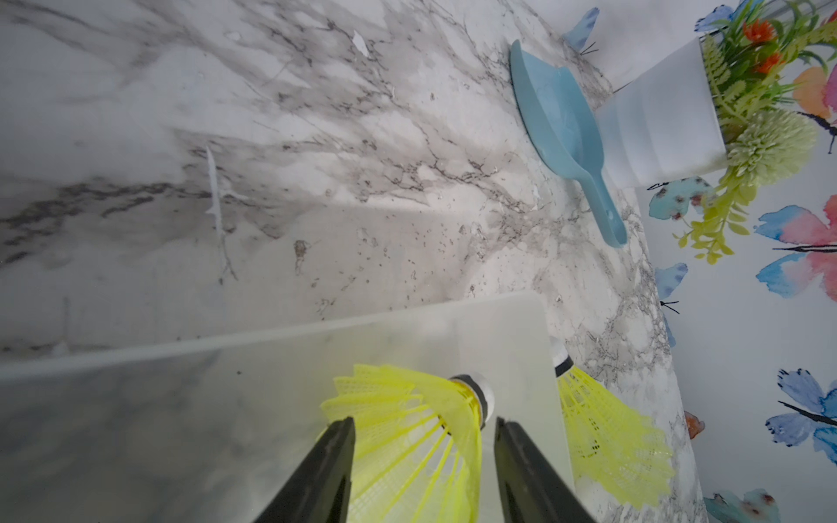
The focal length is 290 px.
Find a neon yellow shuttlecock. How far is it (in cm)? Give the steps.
Position in the image: (620, 453)
Edges: (571, 461), (621, 402)
Apparent size = √((621 − 571)² + (461 − 402)²) = 77 px
True size ≈ 5.1 cm
Depth = focal length × true size / apparent size = 290 × 5.1 / 77 = 19.2 cm
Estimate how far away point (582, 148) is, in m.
0.32
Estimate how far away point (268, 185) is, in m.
0.12
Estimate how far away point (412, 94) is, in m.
0.18
